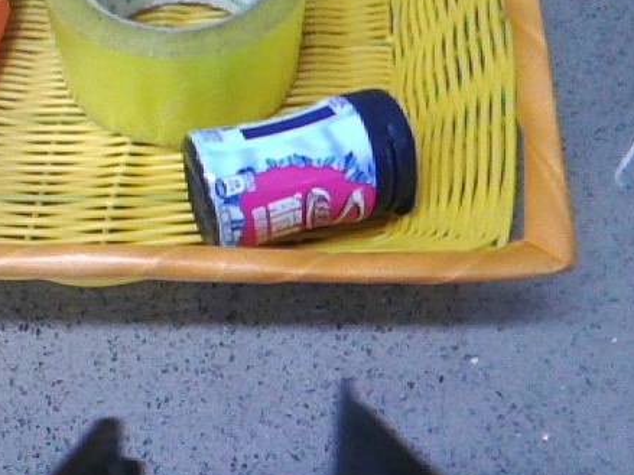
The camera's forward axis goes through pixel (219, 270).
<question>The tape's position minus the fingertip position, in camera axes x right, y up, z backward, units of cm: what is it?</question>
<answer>-2.0, 12.2, -15.6</answer>
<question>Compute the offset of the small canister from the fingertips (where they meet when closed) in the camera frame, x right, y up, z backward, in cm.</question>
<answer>2.4, 6.7, -13.0</answer>
